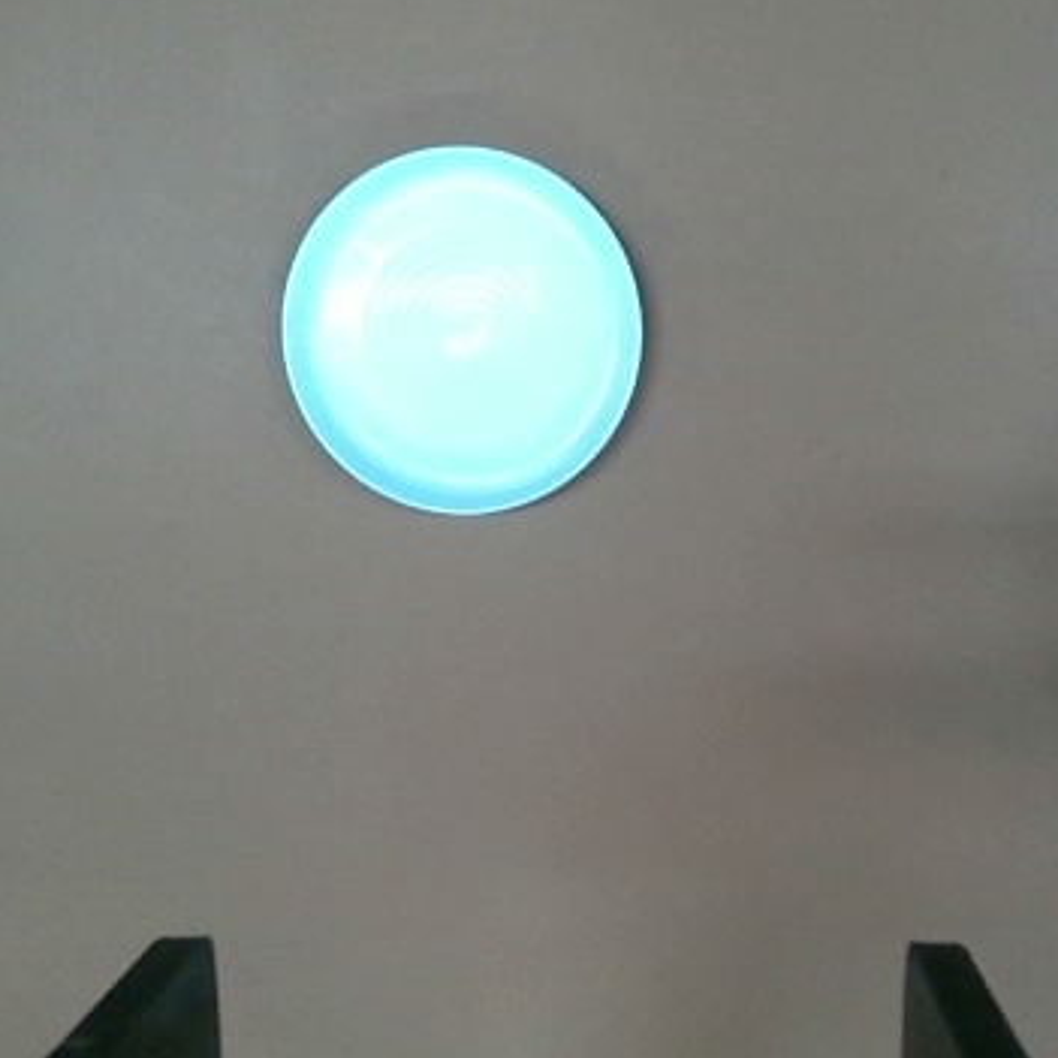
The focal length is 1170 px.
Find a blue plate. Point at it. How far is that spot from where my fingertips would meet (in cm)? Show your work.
Where the fingertips would meet: pixel (560, 1009), depth ~ 16.4 cm
Blue plate: pixel (462, 330), depth ~ 60.8 cm
Ahead = object depth - fingertip depth = 60.8 - 16.4 = 44.4 cm
Right of the fingertips ~ -7.8 cm
Down from the fingertips ~ -18.6 cm
Straight-line distance = sqrt(ahead**2 + right**2 + down**2) = sqrt(44.4**2 + (-7.8)**2 + (-18.6)**2) = 48.8 cm
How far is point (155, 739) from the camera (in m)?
0.659
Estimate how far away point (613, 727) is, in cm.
64.8
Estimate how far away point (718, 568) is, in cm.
63.2
